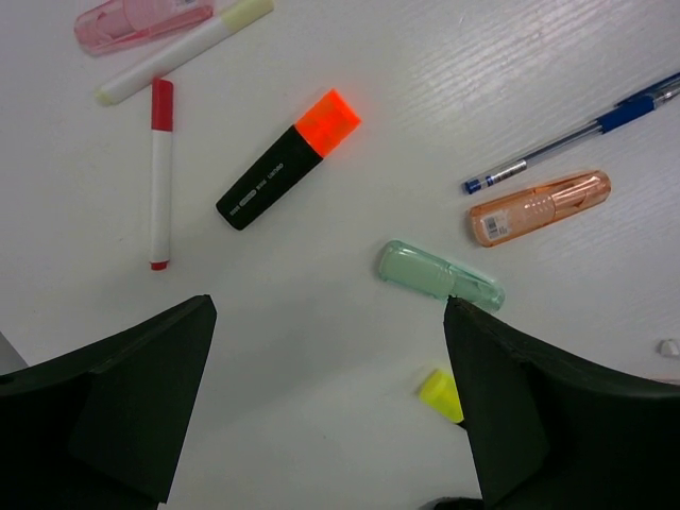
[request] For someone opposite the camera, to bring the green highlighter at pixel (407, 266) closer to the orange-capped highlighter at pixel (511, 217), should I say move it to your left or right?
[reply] left
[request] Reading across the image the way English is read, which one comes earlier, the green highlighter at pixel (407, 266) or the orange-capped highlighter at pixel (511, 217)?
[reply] the green highlighter
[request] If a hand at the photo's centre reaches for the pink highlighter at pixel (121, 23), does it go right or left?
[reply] left
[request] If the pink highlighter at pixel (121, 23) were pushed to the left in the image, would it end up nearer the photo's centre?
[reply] no
